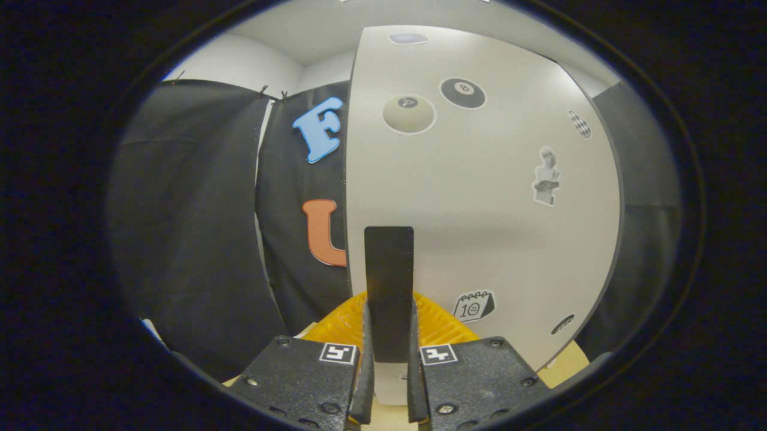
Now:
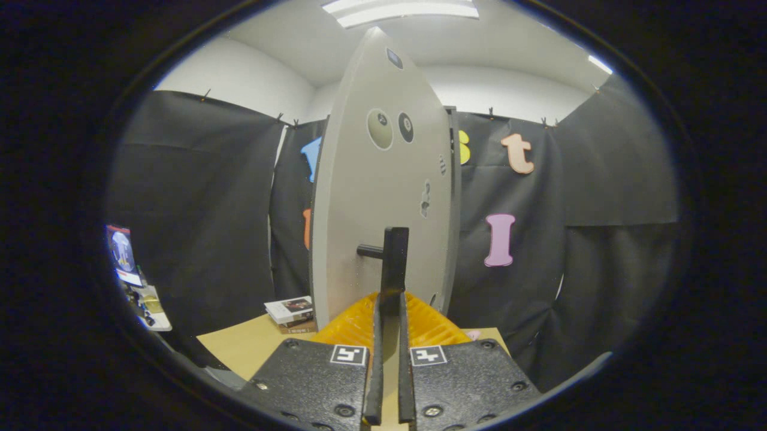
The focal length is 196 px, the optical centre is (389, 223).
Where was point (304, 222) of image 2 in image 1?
[306, 220]
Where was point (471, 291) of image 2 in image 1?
hidden
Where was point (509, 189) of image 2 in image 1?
hidden
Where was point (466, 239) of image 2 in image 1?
hidden
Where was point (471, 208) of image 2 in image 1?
hidden
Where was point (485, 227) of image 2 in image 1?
hidden
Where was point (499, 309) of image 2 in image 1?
hidden
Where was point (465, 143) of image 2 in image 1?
hidden
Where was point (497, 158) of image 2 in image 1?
hidden
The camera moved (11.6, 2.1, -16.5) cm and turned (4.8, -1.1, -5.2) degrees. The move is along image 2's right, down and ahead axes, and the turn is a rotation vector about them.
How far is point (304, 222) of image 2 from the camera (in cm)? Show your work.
Same point in image 1: (306, 220)
Lens distortion: small
Without the rotation = (306, 220) rotated by (-4.8, 1.1, 5.2) degrees = (310, 229)
Shift in y = 229 − 222 = 7 px, too small to triangulate
Depth ≈ 111.3 cm
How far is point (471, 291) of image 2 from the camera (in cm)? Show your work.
Same point in image 1: hidden, so can't triangulate
Depth ≈ 97.3 cm
